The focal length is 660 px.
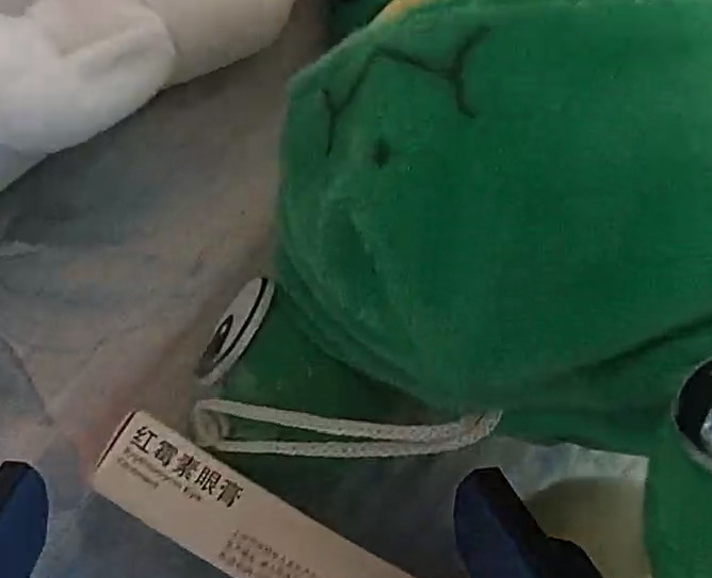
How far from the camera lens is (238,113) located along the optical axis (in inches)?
6.71

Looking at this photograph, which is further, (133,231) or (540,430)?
(133,231)

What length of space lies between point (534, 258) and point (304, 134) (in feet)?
0.147

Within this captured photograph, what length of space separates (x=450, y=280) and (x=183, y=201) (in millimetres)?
97

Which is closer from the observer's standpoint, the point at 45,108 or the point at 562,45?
the point at 562,45

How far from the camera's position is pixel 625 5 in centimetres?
6.8

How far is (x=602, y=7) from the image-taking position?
0.227ft

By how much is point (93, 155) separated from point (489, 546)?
13.0 centimetres

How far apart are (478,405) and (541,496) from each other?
0.136ft

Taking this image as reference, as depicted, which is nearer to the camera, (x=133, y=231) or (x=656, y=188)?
(x=656, y=188)

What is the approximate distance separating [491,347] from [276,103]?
0.378 ft

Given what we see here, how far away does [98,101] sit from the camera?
125 mm

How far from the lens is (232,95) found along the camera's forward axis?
17.2 centimetres

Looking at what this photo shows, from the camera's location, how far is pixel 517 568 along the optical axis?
3.54 inches

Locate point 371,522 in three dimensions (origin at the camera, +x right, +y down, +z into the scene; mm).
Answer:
(5, 53, 144)

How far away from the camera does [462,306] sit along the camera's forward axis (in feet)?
0.268

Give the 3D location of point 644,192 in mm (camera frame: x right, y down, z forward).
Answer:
(32, -11, 67)

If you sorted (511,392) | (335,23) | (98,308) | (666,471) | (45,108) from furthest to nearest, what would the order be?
(335,23) → (98,308) → (45,108) → (511,392) → (666,471)

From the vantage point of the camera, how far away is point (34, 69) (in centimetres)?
11.6

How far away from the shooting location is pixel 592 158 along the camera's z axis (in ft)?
0.229

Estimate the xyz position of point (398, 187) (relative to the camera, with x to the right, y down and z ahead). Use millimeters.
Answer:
(5, -13, 81)

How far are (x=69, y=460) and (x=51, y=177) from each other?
0.071 m

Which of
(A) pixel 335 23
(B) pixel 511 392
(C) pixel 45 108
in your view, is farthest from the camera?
(A) pixel 335 23
